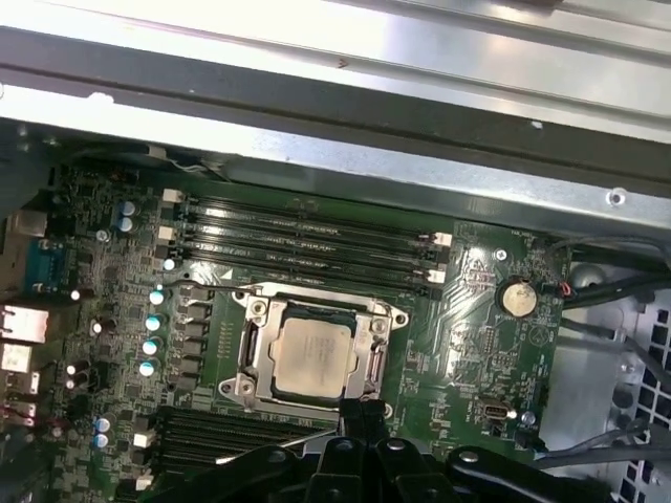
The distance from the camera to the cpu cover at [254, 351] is two hundred thirty-six millimetres.
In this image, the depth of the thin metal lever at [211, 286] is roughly two hundred thirty-five millimetres.
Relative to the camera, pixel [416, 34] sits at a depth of two hundred sixty millimetres.
